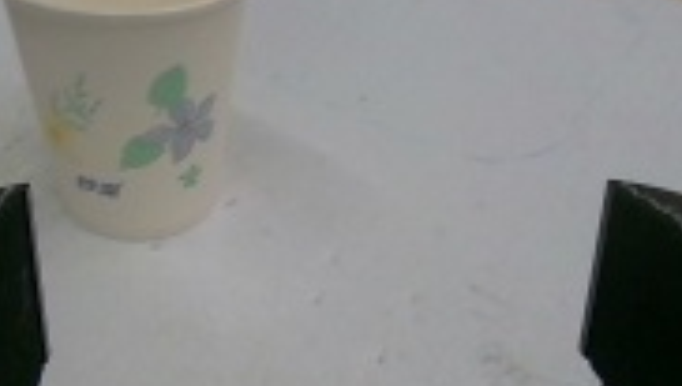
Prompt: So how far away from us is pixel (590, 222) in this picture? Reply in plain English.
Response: The camera is 11.2 in from pixel (590, 222).

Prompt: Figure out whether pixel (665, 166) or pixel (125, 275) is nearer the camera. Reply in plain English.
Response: It's pixel (125, 275).

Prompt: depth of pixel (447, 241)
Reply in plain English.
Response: I'd say 10.6 in.

